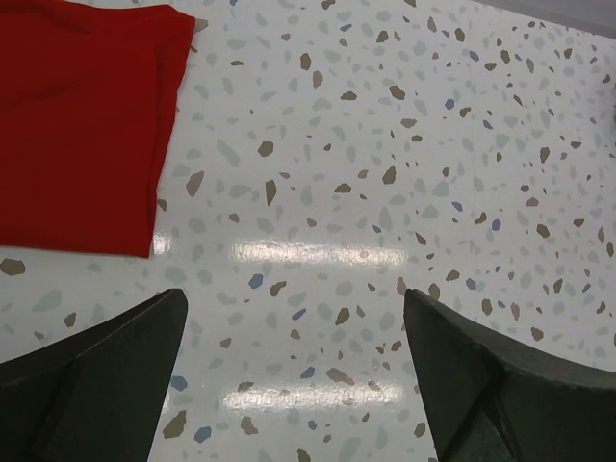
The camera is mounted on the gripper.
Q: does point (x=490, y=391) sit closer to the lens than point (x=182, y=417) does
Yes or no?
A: yes
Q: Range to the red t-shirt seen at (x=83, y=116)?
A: The image puts the red t-shirt seen at (x=83, y=116) at a depth of 0.318 m.
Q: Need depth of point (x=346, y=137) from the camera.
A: The image puts point (x=346, y=137) at a depth of 0.413 m.
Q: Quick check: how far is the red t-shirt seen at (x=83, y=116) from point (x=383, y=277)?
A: Taking depth into account, the red t-shirt seen at (x=83, y=116) and point (x=383, y=277) are 0.321 m apart.
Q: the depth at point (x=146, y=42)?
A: Measured from the camera, point (x=146, y=42) is 0.339 m away.
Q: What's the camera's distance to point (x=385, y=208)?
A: The estimated depth of point (x=385, y=208) from the camera is 0.414 m.
